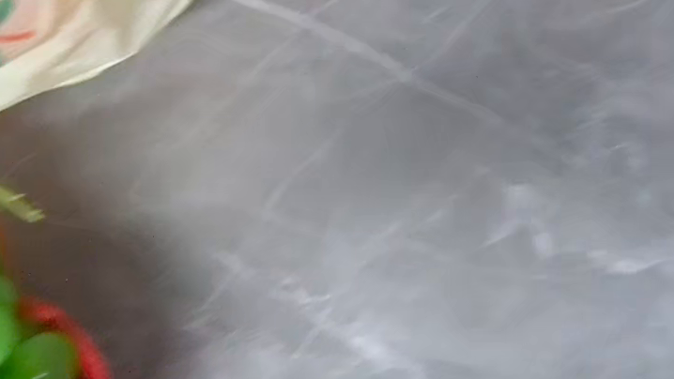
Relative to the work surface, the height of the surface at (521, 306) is 0.000 m.
